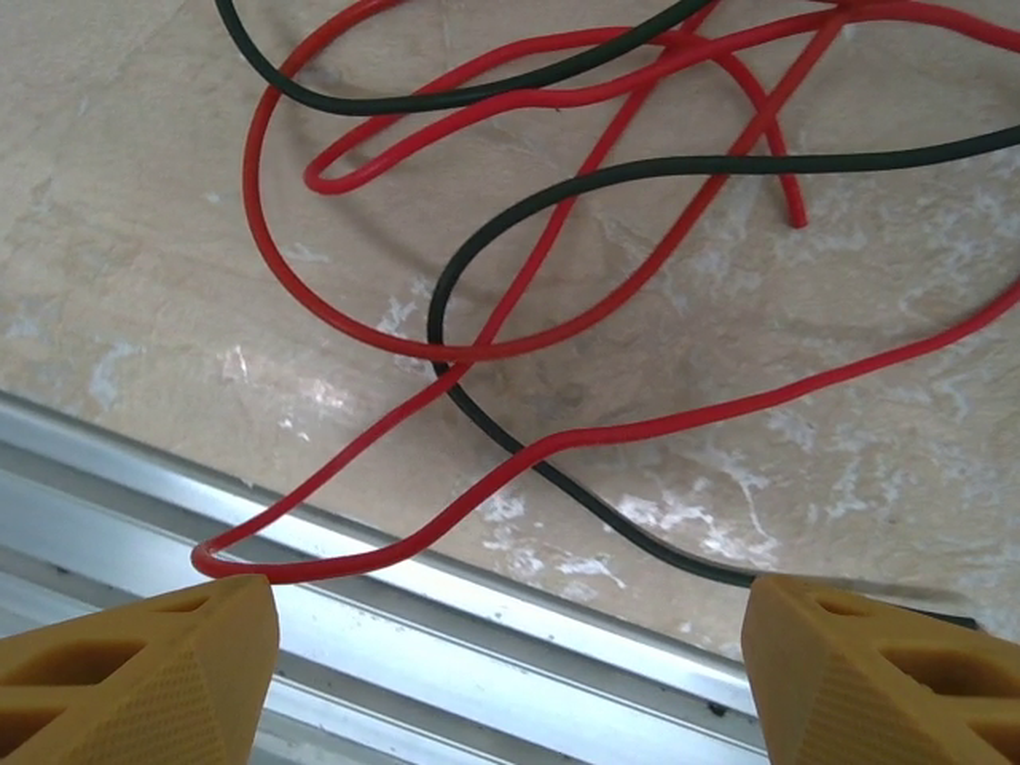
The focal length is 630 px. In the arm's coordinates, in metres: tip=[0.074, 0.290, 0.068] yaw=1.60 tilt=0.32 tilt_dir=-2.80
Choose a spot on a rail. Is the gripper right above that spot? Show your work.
Rail: at (416, 646)
Going straight down, the gripper lands at: (537, 482)
Gap right in the picture: about -0.031 m
Gap up in the picture: about -0.045 m
Picture right, in the arm's axes = (cos(yaw), sin(yaw)) = (cos(1.60), sin(1.60)) = (-0.029, 1.000)
Picture up, in the arm's axes = (-sin(yaw), cos(yaw)) = (-1.000, -0.029)
Move = gap right * picture right + gap up * picture up = -0.031 * (-0.029, 1.000) + (-0.045) * (-1.000, -0.029) = (0.046, -0.030) m
Target = tip + move = (0.074, 0.290) + (0.046, -0.030) = (0.120, 0.260) m
Length of the move = sqrt(0.046^2 + (-0.030)^2) = 0.055 m
Lined up (within 0.02 m)? 0.055 >= 0.02, so no
